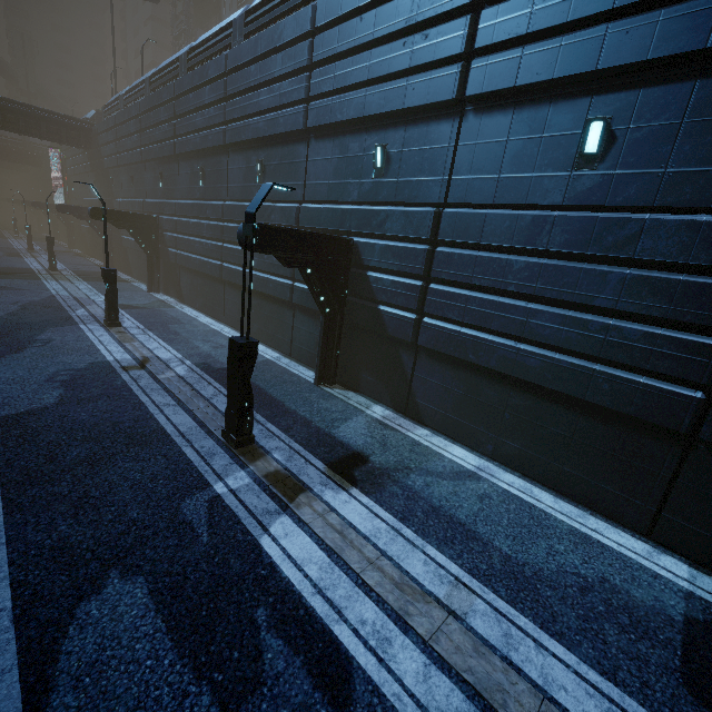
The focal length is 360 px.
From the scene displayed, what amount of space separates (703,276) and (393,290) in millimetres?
6488

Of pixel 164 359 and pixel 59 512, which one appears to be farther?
pixel 164 359

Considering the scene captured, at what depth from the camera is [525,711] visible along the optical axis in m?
3.96

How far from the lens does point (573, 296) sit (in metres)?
7.19

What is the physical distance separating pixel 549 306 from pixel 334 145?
338 inches

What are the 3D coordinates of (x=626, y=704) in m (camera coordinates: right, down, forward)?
(3.18, 4.09, 4.18)

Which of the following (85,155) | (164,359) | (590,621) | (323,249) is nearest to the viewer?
(590,621)

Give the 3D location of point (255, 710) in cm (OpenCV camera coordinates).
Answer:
(-104, 365, 367)

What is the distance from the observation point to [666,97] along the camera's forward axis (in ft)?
19.9

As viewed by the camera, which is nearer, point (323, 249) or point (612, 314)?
point (612, 314)

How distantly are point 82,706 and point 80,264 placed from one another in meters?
38.2

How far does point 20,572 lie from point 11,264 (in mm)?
33111

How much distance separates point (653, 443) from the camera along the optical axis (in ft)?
22.1

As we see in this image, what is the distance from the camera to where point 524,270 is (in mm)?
7789

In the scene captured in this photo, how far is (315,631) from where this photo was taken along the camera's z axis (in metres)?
4.50

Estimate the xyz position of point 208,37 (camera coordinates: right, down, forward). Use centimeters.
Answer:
(-703, -1519, 1697)

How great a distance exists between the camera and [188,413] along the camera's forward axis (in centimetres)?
934

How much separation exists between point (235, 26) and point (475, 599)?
21426 millimetres

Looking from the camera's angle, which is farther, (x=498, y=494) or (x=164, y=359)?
(x=164, y=359)

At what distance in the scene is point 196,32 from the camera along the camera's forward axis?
42.6 meters

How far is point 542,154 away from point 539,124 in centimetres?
62

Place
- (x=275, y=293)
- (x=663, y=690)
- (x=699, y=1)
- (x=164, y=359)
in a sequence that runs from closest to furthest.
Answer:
1. (x=663, y=690)
2. (x=699, y=1)
3. (x=164, y=359)
4. (x=275, y=293)

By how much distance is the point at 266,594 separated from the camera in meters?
4.87
